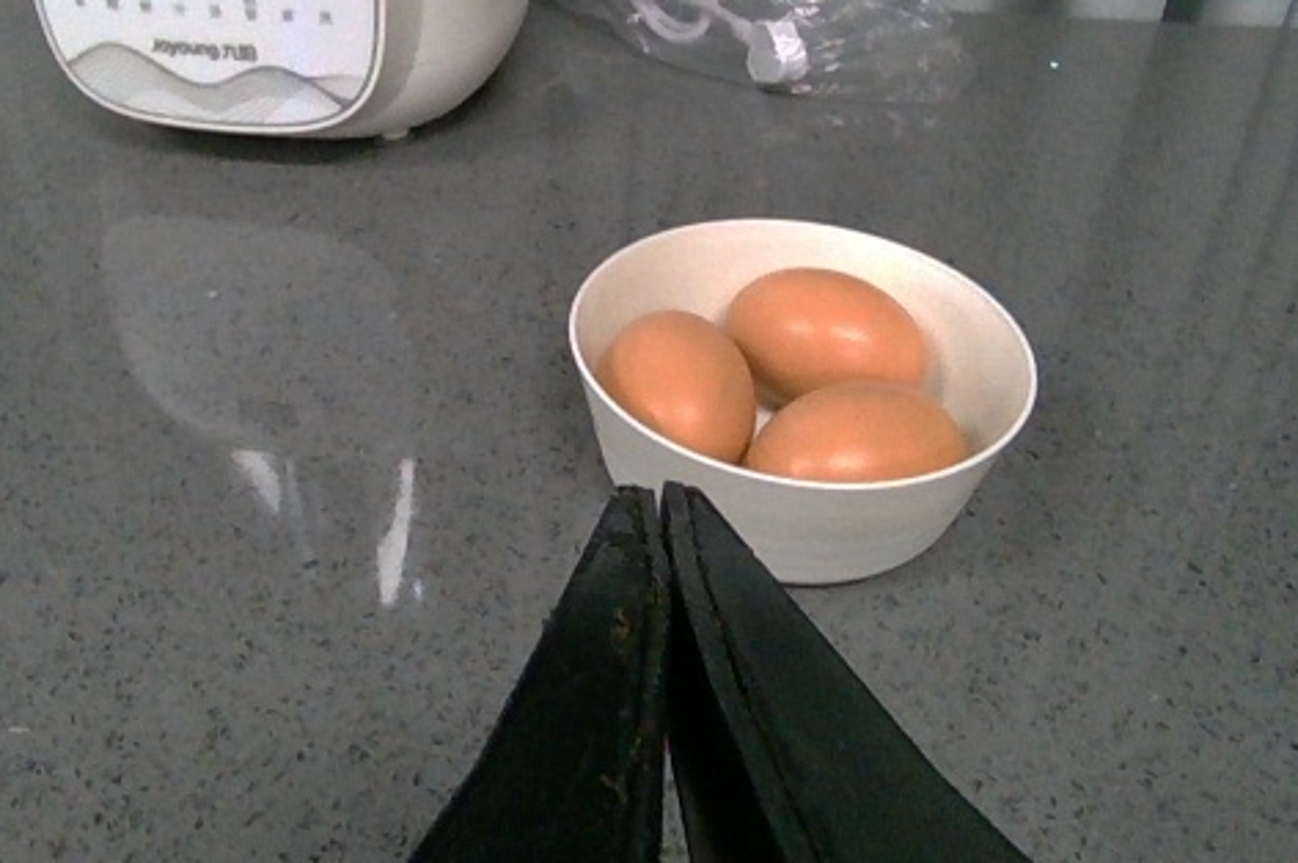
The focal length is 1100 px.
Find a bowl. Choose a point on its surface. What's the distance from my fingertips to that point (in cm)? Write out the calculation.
Where the fingertips would meet: pixel (627, 518), depth ≈ 10.0 cm
Bowl: pixel (809, 531), depth ≈ 24.8 cm
Ahead = object depth - fingertip depth = 24.8 - 10.0 = 14.8 cm
Right of the fingertips ≈ 5.3 cm
Down from the fingertips ≈ 3.6 cm
Total distance = √(ahead² + right² + down²) = √(14.8² + 5.3² + 3.6²) = 16.1 cm
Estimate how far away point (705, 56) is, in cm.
57.3
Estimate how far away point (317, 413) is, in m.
0.329
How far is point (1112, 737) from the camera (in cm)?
23.6
